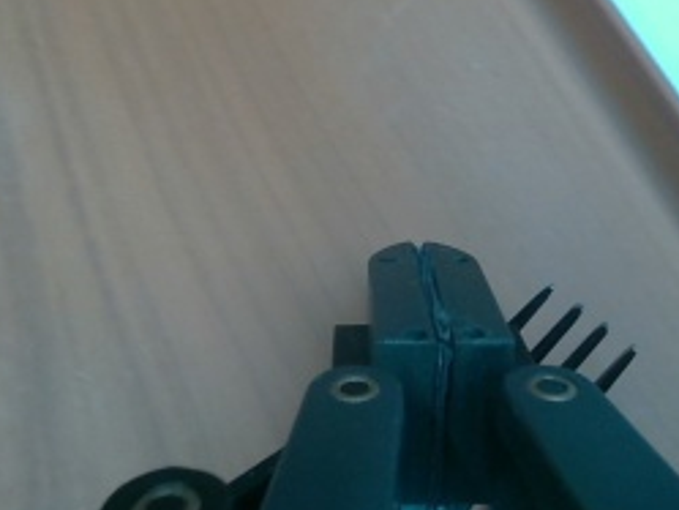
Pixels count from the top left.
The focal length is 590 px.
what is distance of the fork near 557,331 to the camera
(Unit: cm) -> 11.4 centimetres
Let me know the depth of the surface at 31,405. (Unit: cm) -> 11.0 centimetres
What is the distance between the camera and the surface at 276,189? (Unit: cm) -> 12.3 centimetres
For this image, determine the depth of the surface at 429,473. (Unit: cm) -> 7.7 centimetres
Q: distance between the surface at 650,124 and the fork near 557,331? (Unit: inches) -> 2.0 inches
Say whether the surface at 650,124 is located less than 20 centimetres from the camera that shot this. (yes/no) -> Yes
